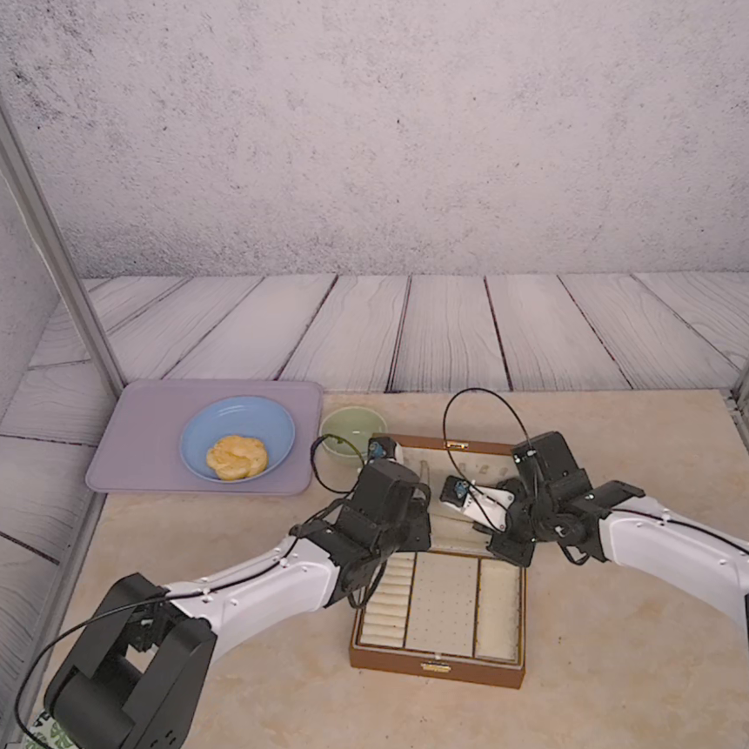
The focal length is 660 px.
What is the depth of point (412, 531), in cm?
82.1
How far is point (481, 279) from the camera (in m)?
1.084
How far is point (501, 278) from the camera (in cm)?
108.2
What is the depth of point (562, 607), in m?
0.963
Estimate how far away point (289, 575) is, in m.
0.590
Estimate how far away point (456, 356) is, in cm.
120.5
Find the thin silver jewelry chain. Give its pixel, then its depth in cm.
(265, 666), 90.3 cm
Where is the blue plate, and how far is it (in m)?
(231, 414), 1.190 m
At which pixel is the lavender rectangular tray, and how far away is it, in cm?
(155, 413), 120.8 cm
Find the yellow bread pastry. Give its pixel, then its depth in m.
(234, 457), 1.096 m
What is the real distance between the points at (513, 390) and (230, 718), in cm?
75.7
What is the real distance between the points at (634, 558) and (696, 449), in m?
0.618
